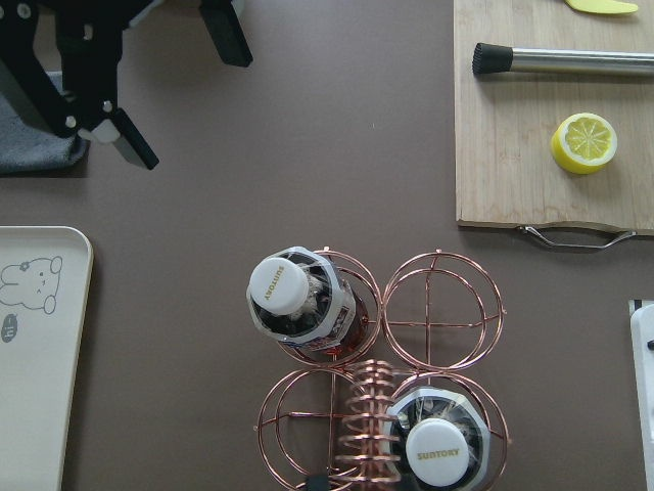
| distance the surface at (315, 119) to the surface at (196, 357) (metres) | 0.285 |
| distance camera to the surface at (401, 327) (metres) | 0.468 |
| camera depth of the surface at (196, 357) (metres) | 0.465 |
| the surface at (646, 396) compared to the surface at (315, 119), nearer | surface at (646, 396) |
